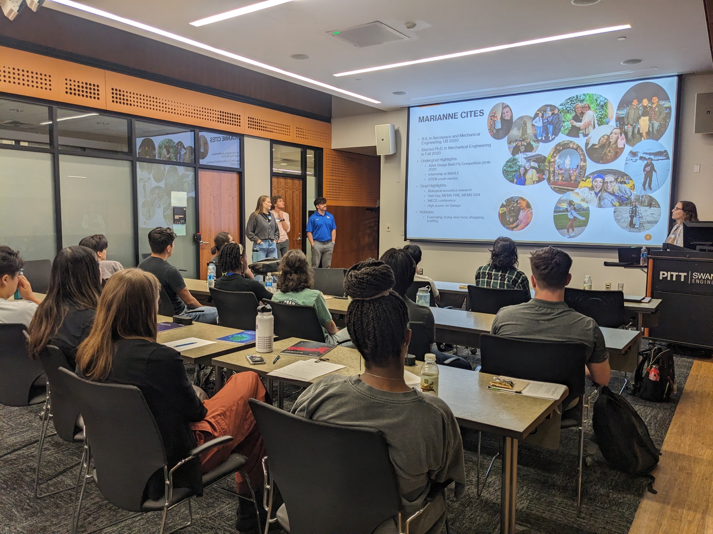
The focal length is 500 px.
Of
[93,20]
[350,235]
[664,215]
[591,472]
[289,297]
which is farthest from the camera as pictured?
[350,235]

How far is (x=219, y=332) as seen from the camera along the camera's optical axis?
2934mm

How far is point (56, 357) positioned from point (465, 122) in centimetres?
725

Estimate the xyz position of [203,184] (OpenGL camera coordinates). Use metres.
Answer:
(-2.40, 1.29, -7.87)

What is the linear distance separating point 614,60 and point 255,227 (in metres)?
5.22

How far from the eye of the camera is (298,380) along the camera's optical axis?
6.63 feet

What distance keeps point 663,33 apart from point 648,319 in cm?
296

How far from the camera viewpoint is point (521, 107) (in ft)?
24.5

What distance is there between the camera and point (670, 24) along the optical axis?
477 centimetres

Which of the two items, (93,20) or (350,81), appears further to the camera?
(350,81)

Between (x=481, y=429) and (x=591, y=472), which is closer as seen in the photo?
(x=481, y=429)

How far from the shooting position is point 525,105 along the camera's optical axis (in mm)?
7434

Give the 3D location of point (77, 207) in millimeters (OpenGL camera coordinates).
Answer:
(-3536, 758, -6340)

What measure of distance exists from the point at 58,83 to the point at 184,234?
257 cm

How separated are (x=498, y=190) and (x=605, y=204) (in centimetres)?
154

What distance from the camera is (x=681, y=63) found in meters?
5.95

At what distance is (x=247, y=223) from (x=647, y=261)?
17.9 feet

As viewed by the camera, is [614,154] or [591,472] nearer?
[591,472]

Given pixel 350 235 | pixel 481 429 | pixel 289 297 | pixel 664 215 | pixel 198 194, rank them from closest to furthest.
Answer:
pixel 481 429, pixel 289 297, pixel 664 215, pixel 198 194, pixel 350 235

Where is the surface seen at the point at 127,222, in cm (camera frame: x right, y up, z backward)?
(-315, 61, -689)

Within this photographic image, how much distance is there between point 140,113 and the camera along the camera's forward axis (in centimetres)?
686

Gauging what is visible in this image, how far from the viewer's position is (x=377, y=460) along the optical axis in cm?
119

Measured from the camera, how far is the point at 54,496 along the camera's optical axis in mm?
2457
